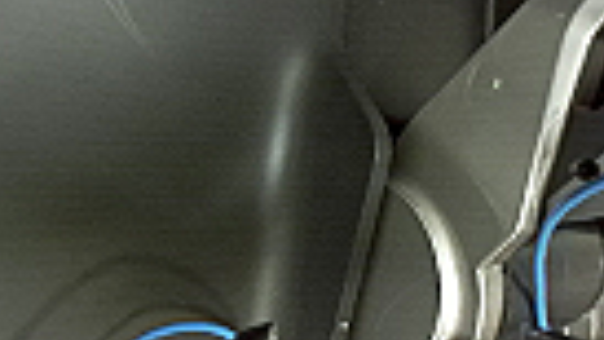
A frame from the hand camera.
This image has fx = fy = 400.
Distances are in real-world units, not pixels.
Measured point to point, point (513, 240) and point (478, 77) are 7.2 cm apart.
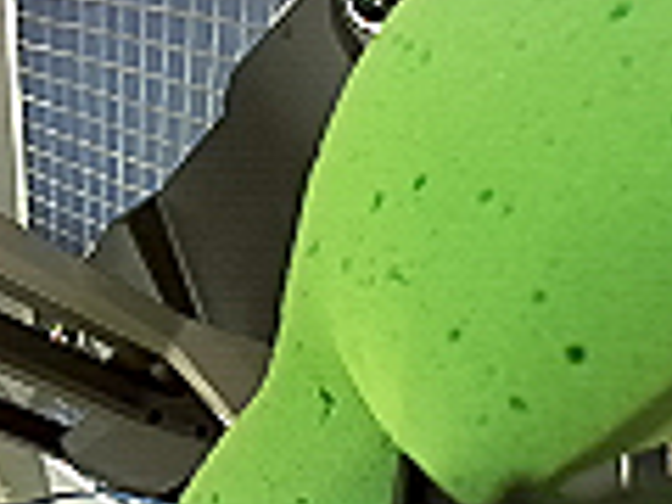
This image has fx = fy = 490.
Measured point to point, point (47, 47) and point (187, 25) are 36.5 cm apart.
